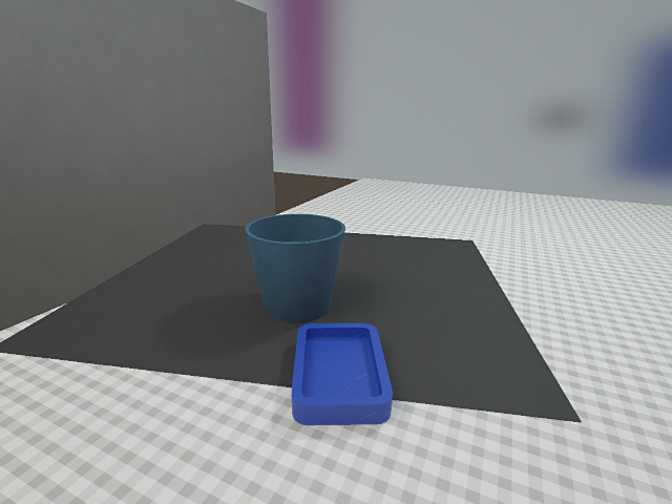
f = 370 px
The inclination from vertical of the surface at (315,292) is 10°.
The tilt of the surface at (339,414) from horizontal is 90°.
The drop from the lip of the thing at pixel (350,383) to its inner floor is 0.9 cm.
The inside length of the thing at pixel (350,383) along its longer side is 7.5 cm.
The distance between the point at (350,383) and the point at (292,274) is 9.8 cm.
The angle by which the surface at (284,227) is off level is 80°.
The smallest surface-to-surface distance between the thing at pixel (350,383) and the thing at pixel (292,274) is 2.4 cm.
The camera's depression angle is 21°.
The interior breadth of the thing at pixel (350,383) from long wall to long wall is 4.9 cm.
